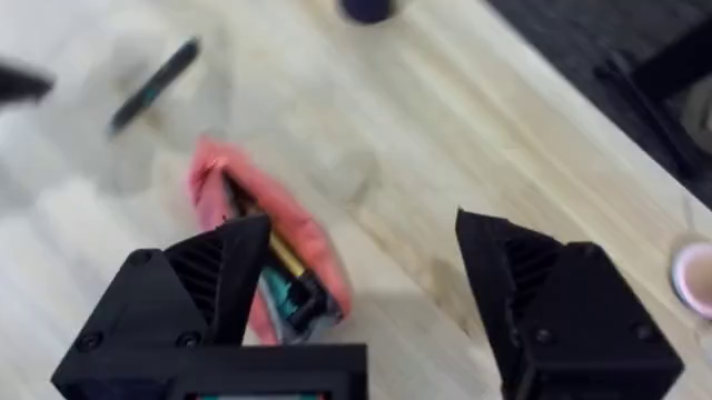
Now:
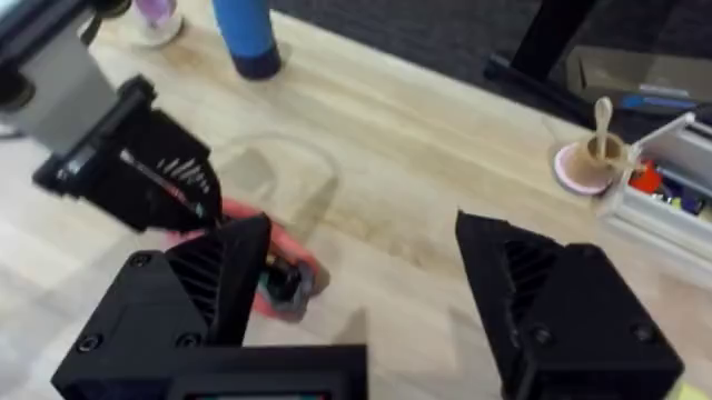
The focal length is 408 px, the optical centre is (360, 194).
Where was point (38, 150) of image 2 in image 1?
[75, 26]
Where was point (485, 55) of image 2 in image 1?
[606, 49]
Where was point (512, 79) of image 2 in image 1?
[623, 88]
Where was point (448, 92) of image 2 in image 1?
[580, 122]
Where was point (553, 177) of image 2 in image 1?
[667, 277]
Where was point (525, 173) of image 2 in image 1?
[634, 261]
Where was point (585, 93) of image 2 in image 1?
[701, 136]
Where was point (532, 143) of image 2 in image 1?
[657, 226]
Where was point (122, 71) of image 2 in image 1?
out of view
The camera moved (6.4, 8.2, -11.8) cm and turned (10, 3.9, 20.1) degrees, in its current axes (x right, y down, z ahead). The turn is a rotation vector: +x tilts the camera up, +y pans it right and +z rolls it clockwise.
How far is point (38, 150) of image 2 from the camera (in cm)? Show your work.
In image 1: (75, 26)
Lens distortion: small
Corrected for the turn = (75, 26) rotated by (-10, -3.9, -20.1) degrees = (13, 209)
Parallax in y = 209 - 150 = 59 px
Pixels from centre = 209 - 194 = 15 px
Depth = (focal length * move down - pixels from centre * move ahead) / parallax = (408 * 8.2 - 15 * (-11.8)) / 59 = (3345.6 - (-177)) / 59 = 3522.6 / 59 = 59.7 cm
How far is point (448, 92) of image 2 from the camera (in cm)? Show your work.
In image 1: (580, 122)
Lens distortion: small
Corrected for the turn = (580, 122) rotated by (-10, -3.9, -20.1) degrees = (517, 132)
Parallax in x = 517 - 448 = 69 px
Pixels from centre = 517 - 360 = 157 px
Depth = (focal length * move right - pixels from centre * move ahead) / parallax = (408 * 6.4 - 157 * (-11.8)) / 69 = (2611.2 - (-1852.6)) / 69 = 4463.8 / 69 = 64.7 cm
